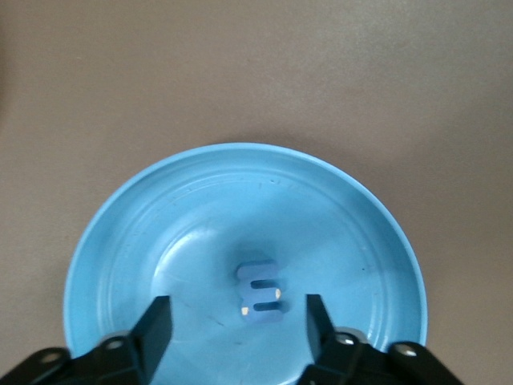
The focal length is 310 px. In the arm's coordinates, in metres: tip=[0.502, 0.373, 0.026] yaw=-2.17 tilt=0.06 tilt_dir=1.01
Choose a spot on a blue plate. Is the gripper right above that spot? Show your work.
Blue plate: pixel (212, 210)
Going straight down, the gripper lands at: (241, 292)
Gap right in the picture ~ -0.016 m
Gap up in the picture ~ 0.048 m
Picture right, in the arm's axes = (cos(yaw), sin(yaw)) = (cos(-2.17), sin(-2.17)) = (-0.564, -0.826)
Picture up, in the arm's axes = (-sin(yaw), cos(yaw)) = (0.826, -0.564)
Move = gap right * picture right + gap up * picture up = -0.016 * (-0.564, -0.826) + 0.048 * (0.826, -0.564) = (0.049, -0.014) m
New position = tip + move = (0.502, 0.373) + (0.049, -0.014) = (0.551, 0.359) m
Length of the move = sqrt(0.049**2 + (-0.014)**2) = 0.051 m
Lined up (within 0.02 m)? 0.051 >= 0.02, so no
